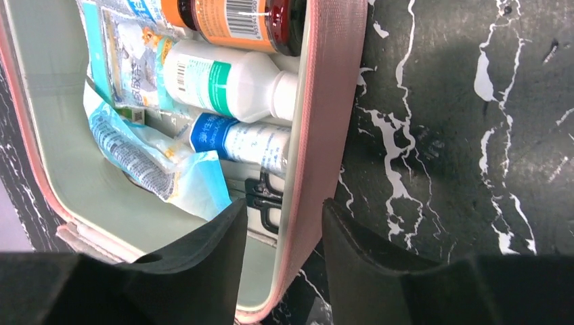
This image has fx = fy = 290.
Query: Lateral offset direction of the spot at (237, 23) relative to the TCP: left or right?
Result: It's left for the spot at (237, 23).
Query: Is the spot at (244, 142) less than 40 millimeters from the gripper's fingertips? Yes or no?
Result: No.
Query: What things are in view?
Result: An open pink-edged bin holding bottles, plastic packets and scissors-like black handles, on a dark marbled surface, with dark gripper fingers in front.
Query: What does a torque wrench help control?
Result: How tightly a bolt is turned
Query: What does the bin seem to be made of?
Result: It seems to be made of plastic.
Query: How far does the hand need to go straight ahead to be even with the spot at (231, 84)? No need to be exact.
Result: Around 71 millimeters forward.
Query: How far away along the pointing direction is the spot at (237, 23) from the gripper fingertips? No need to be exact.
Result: 86 millimeters more.
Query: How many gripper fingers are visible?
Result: Two
